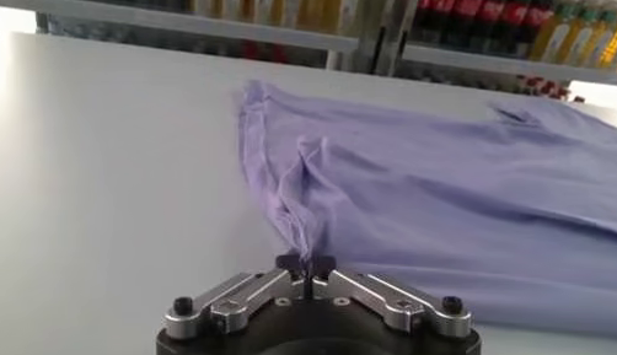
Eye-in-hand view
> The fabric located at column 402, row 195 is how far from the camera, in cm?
31.3 centimeters, roughly.
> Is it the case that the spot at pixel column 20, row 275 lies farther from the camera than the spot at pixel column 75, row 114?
no
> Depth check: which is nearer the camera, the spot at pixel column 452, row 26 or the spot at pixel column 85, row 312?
The spot at pixel column 85, row 312 is in front.
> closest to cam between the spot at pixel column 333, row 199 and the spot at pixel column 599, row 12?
The spot at pixel column 333, row 199, by the look of it.
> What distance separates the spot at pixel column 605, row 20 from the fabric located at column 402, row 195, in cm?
Roughly 123.8 centimeters.
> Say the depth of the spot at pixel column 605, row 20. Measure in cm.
The camera is 117.8 centimeters from the spot at pixel column 605, row 20.
